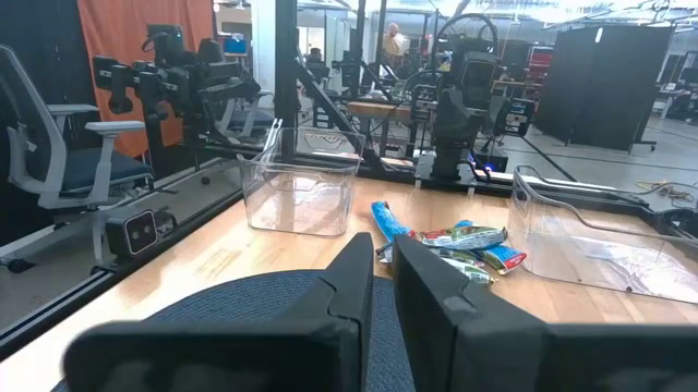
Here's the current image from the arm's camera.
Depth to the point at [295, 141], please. 79.8 cm
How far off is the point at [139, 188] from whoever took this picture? 202.4 cm
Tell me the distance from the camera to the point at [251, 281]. 39.1 cm
